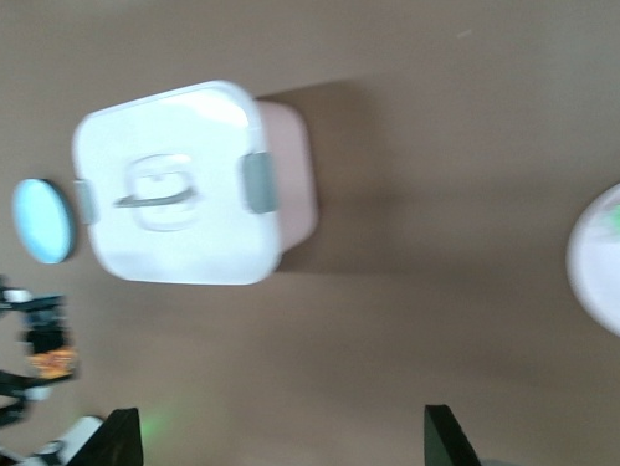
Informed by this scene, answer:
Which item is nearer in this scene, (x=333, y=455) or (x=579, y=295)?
(x=579, y=295)

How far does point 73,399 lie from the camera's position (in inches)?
45.98

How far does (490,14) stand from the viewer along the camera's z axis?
51.1 centimetres

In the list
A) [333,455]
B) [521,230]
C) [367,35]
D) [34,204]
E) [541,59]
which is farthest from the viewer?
[34,204]

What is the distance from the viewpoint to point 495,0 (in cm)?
50.6

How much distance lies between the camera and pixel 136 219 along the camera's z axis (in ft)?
2.139

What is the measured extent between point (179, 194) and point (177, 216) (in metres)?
0.032

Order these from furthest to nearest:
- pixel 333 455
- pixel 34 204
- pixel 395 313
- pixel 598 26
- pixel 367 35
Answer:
pixel 34 204 > pixel 333 455 > pixel 395 313 > pixel 367 35 > pixel 598 26

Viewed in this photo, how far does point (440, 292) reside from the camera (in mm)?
607

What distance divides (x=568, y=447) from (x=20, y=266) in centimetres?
118.9

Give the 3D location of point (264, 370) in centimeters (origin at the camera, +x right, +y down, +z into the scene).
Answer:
(-7.7, 23.1, 80.1)

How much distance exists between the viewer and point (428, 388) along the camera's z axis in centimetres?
64.5

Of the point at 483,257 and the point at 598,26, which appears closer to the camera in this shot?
the point at 598,26

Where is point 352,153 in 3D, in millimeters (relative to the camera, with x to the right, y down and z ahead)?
(55, -104, 631)

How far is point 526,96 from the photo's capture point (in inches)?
20.05

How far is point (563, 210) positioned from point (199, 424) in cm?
75.1

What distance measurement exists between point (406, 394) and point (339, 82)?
1.414 feet

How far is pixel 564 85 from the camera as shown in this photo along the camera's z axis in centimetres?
48.9

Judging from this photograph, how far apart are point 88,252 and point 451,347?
2.470 ft

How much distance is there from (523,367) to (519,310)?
0.073 m

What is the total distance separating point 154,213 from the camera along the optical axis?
629 millimetres

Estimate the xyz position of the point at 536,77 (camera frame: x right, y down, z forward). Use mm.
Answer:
(237, -163, 501)

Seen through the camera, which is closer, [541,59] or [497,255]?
[541,59]
